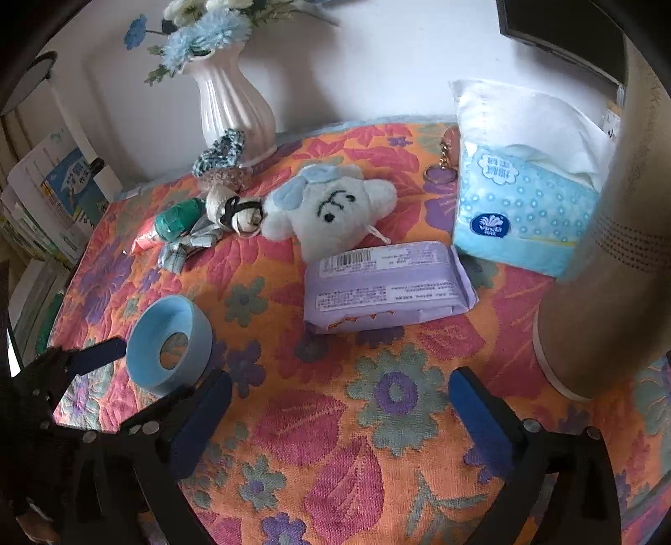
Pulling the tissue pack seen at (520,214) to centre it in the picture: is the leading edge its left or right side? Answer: Left.
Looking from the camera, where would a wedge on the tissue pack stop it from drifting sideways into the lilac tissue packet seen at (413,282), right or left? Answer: Left.
